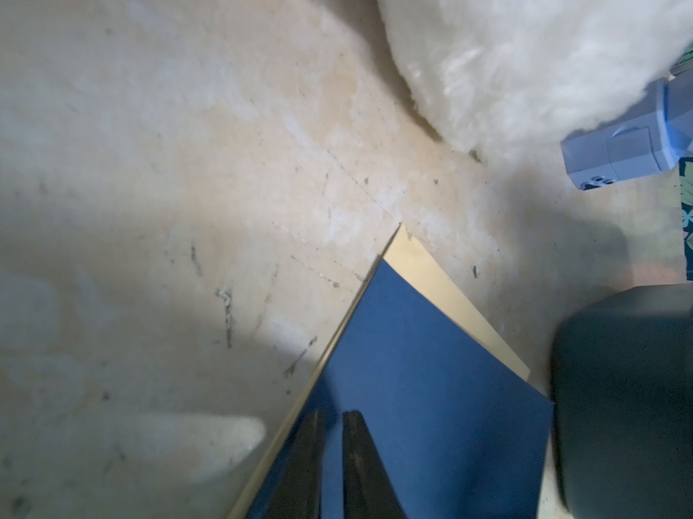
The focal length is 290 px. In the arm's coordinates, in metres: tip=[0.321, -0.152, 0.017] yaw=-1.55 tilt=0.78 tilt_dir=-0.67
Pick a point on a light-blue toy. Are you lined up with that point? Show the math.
Light-blue toy: pixel (602, 159)
Spot straight below the gripper: (327, 417)
Gap right in the picture ≈ 0.228 m
Gap up in the picture ≈ 0.134 m
Picture right, in the arm's axes = (cos(yaw), sin(yaw)) = (cos(-1.55), sin(-1.55)) = (0.021, -1.000)
Picture up, in the arm's axes = (-sin(yaw), cos(yaw)) = (1.000, 0.021)
Move = gap right × picture right + gap up × picture up = 0.228 × (0.021, -1.000) + 0.134 × (1.000, 0.021) = (0.139, -0.225) m
New position = tip + move = (0.321, -0.152) + (0.139, -0.225) = (0.460, -0.377) m
Length of the move = √(0.139² + (-0.225)²) = 0.264 m
Lined up (within 0.02 m)? 0.264 ≥ 0.02, so no
